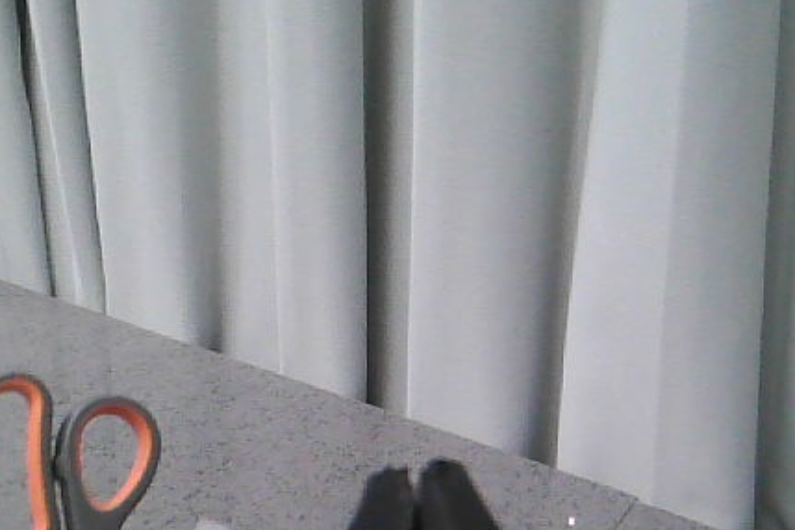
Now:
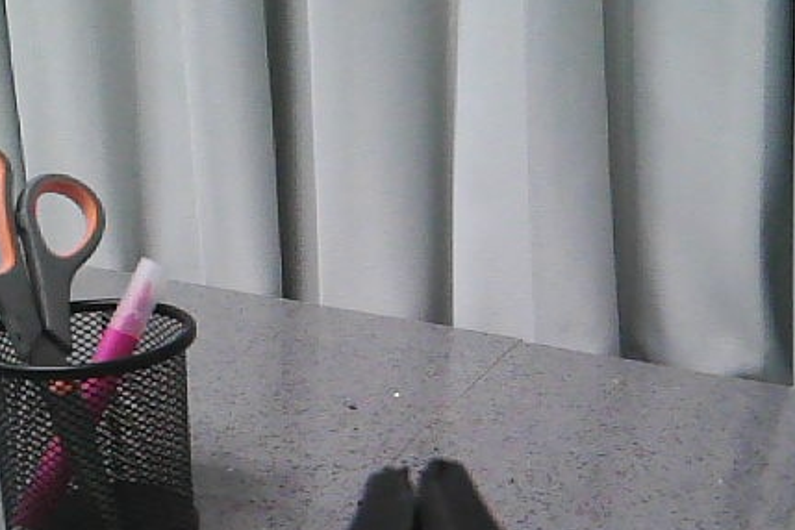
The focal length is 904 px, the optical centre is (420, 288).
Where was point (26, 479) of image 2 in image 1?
out of view
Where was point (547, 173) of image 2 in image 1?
[687, 324]
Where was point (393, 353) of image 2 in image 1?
hidden
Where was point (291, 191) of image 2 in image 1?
[383, 284]
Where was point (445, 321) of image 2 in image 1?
[546, 450]
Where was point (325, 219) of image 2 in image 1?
[418, 327]
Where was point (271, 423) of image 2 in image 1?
out of view
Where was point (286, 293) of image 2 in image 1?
[369, 389]
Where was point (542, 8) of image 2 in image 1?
[701, 138]
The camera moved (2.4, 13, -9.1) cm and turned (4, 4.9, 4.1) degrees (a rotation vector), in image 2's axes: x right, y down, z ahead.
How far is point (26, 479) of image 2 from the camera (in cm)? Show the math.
In image 1: out of view, so can't triangulate
Depth by eye ≈ 37.0 cm
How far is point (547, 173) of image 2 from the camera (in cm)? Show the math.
In image 1: (687, 324)
Lens distortion: small
Corrected for the turn = (687, 324) rotated by (-4, -4.9, -4.1) degrees = (610, 370)
Parallax in y = 370 − 173 = 197 px
Pixels from centre = 370 − 288 = 82 px
Depth = (focal length × move down − pixels from centre × move ahead) / parallax = (904 × 13 − 82 × (-9.1)) / 197 = (11752 − (-746.2)) / 197 = 12498.2 / 197 = 63.4 cm
